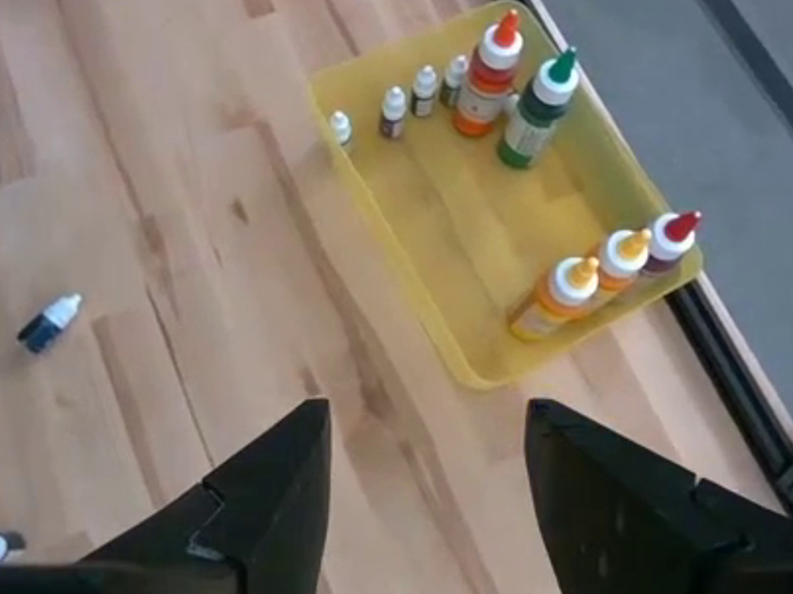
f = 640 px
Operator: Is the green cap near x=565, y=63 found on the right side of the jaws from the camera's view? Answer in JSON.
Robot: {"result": true}
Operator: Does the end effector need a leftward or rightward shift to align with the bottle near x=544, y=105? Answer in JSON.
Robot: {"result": "right"}
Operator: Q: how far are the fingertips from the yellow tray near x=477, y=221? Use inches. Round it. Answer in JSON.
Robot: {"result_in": 16}
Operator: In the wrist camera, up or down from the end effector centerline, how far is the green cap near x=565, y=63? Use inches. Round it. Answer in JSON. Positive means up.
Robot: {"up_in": 3}
